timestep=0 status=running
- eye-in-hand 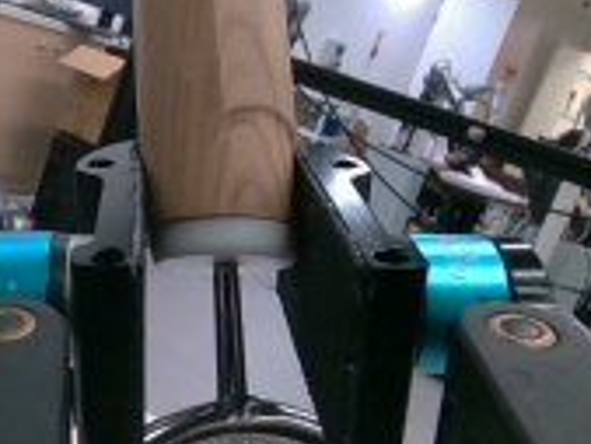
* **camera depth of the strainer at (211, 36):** 0.4 feet
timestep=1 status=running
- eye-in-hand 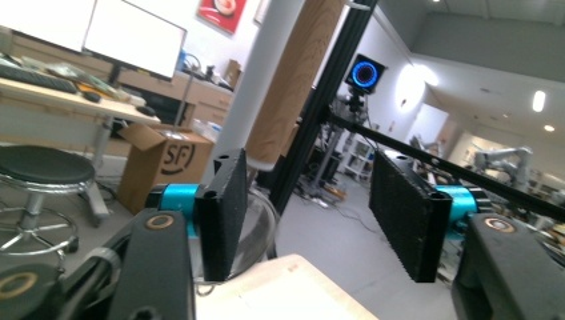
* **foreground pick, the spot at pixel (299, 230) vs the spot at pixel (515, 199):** The spot at pixel (515, 199)
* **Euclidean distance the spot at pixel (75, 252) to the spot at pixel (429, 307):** 7.8 feet
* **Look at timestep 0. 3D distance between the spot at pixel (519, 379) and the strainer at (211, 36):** 0.2 feet
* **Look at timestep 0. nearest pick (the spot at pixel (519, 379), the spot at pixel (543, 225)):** The spot at pixel (519, 379)
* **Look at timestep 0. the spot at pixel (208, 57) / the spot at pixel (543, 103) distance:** 19.4 feet
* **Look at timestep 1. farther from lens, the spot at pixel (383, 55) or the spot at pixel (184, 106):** The spot at pixel (383, 55)
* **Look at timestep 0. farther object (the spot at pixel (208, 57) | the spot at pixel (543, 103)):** The spot at pixel (543, 103)
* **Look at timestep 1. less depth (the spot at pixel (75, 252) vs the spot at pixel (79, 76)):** The spot at pixel (75, 252)
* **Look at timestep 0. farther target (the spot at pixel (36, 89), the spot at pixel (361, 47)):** The spot at pixel (361, 47)
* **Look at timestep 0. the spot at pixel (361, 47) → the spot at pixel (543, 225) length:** 8.4 feet
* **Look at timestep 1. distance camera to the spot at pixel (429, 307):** 7.2 feet
